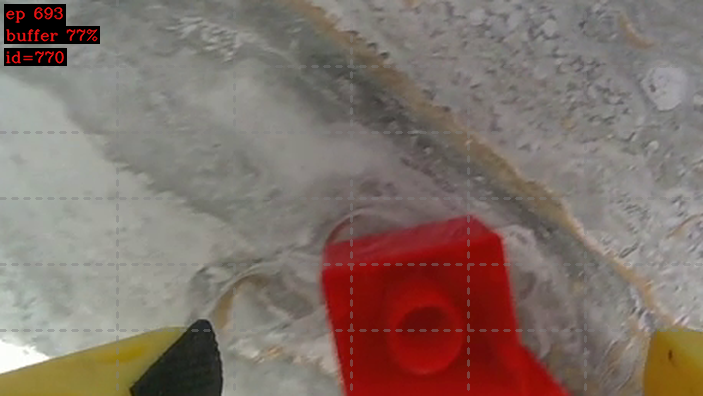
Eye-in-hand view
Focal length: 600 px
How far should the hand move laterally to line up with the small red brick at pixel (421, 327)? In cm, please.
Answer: 0.1cm to the left
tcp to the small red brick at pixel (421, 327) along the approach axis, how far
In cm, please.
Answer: 1.5cm
